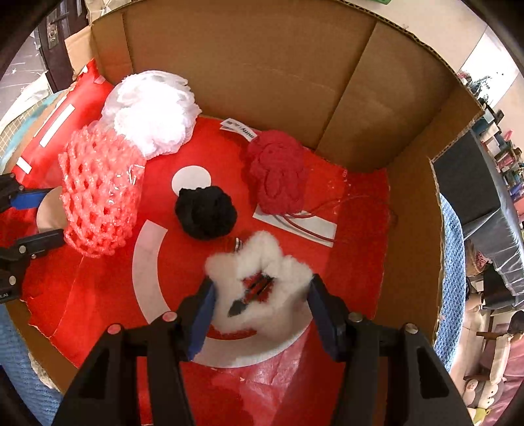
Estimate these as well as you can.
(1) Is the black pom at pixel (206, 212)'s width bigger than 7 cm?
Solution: no
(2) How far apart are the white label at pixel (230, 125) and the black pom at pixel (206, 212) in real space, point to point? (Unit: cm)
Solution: 8.7 cm
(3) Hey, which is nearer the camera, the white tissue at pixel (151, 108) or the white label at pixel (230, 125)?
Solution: the white tissue
